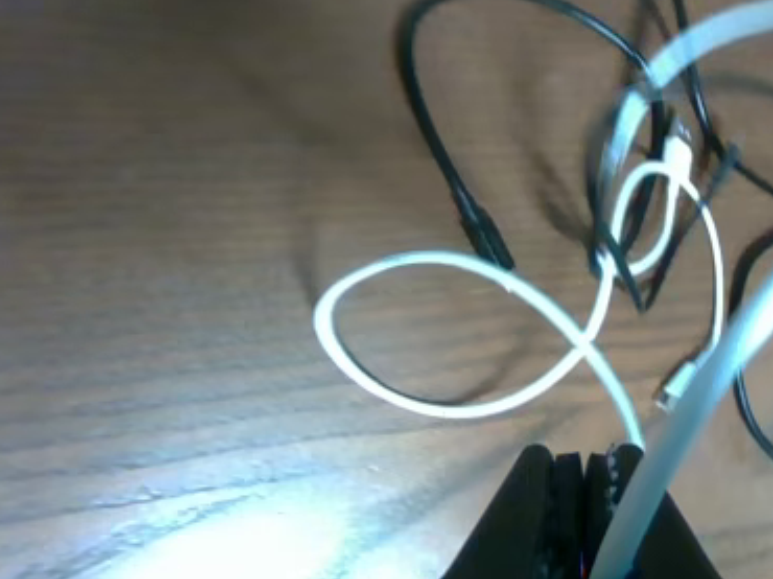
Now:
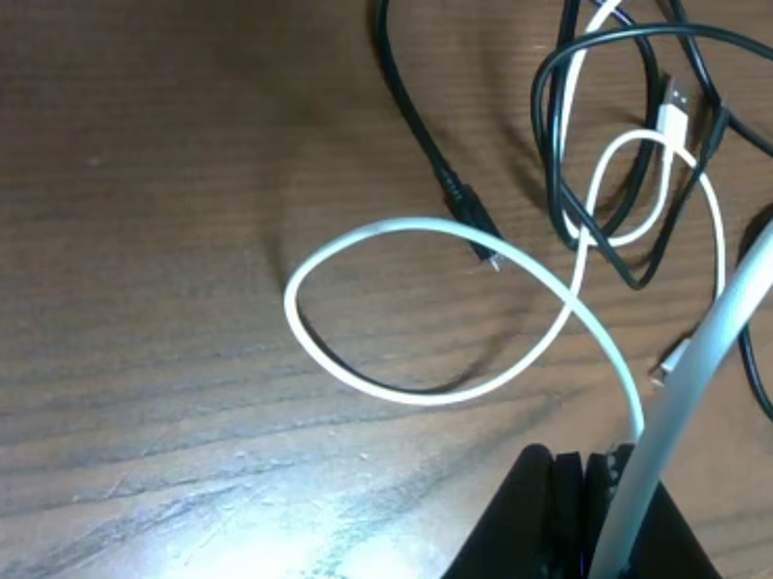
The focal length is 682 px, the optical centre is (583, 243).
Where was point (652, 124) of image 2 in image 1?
[658, 156]
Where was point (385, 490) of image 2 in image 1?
[392, 501]
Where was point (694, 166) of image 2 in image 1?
[698, 198]
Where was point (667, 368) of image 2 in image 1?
[669, 391]
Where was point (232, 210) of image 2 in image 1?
[258, 224]
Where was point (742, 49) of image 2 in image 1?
[742, 85]
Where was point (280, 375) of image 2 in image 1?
[298, 387]
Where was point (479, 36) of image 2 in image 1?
[498, 64]
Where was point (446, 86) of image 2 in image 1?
[465, 111]
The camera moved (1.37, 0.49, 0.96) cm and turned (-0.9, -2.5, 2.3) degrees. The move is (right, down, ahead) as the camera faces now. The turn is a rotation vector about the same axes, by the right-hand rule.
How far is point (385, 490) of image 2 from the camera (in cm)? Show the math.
Match in image 1: (392, 501)
Lens distortion: small
Without the rotation = (392, 501) rotated by (0.9, 2.5, -2.3) degrees = (435, 493)
Disparity in x = 435 - 385 = 50 px
Pixels from centre = 435 - 583 = -148 px
Depth = (focal length * move right - pixels from centre * move ahead) / disparity = (682 * 1.37 - (-148) * 0.96) / 50 = (934.34 - (-142.08)) / 50 = 1076.42 / 50 = 21.5 cm
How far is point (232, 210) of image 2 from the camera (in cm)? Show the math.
Match in image 1: (258, 224)
Lens distortion: small
Without the rotation = (258, 224) rotated by (0.9, 2.5, -2.3) degrees = (293, 226)
Disparity in x = 293 - 232 = 61 px
Pixels from centre = 293 - 583 = -290 px
Depth = (focal length * move right - pixels from centre * move ahead) / disparity = (682 * 1.37 - (-290) * 0.96) / 61 = (934.34 - (-278.4)) / 61 = 1212.74 / 61 = 19.9 cm
